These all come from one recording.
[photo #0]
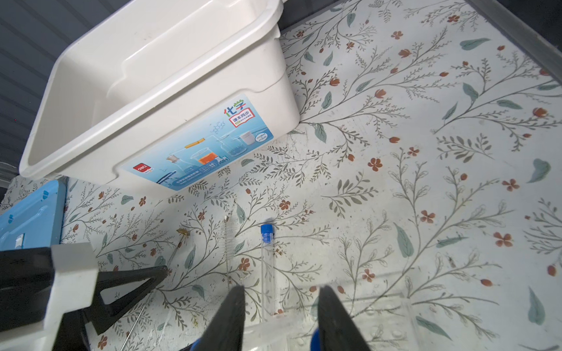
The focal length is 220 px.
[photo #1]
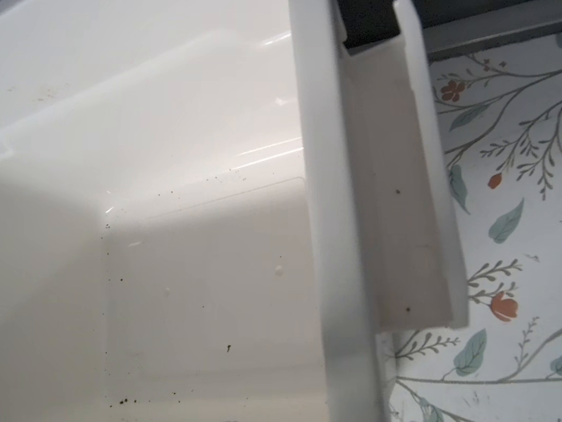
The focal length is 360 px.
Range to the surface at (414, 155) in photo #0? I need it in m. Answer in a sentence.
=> The surface at (414, 155) in photo #0 appears at a camera distance of 0.267 meters.
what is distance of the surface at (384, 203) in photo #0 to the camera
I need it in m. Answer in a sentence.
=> The z-distance from the camera to the surface at (384, 203) in photo #0 is 0.260 meters.
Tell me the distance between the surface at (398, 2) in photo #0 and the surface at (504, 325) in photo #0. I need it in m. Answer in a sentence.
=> A string stretched from the surface at (398, 2) in photo #0 to the surface at (504, 325) in photo #0 would measure 0.432 meters.
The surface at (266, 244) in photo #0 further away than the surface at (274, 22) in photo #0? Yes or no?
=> yes
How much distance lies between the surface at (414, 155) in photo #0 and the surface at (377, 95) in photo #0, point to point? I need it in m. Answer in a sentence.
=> The distance separating the surface at (414, 155) in photo #0 and the surface at (377, 95) in photo #0 is roughly 0.102 meters.
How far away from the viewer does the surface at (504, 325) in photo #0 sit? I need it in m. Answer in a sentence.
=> The surface at (504, 325) in photo #0 sits 0.190 meters from the camera.
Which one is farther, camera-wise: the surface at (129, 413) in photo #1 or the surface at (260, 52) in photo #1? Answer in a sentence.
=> Between the surface at (129, 413) in photo #1 and the surface at (260, 52) in photo #1, the one lying at greater depth is the surface at (129, 413) in photo #1.
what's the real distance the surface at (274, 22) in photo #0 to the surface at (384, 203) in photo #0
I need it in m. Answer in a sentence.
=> distance from the surface at (274, 22) in photo #0 to the surface at (384, 203) in photo #0 is roughly 0.212 meters
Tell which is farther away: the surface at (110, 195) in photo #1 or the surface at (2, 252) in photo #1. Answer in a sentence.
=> Of the surface at (110, 195) in photo #1 and the surface at (2, 252) in photo #1, the one with the larger depth is the surface at (110, 195) in photo #1.
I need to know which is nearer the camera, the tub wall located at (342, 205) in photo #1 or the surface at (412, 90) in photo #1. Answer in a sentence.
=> Between the tub wall located at (342, 205) in photo #1 and the surface at (412, 90) in photo #1, the one more in the foreground is the tub wall located at (342, 205) in photo #1.
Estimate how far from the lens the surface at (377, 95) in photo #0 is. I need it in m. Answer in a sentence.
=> The distance from the camera to the surface at (377, 95) in photo #0 is 0.317 meters.
